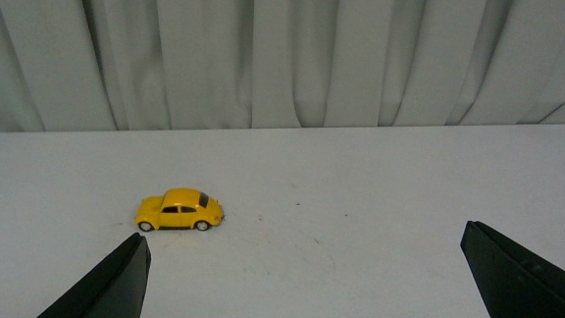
Query: Along the gripper's pointing direction, how far is the fingertip plane from the toy near (181,207)?
Result: Estimated 10.6 inches.
Query: Left or right of the claw is the toy near (181,207)?
Result: Hmm, left.
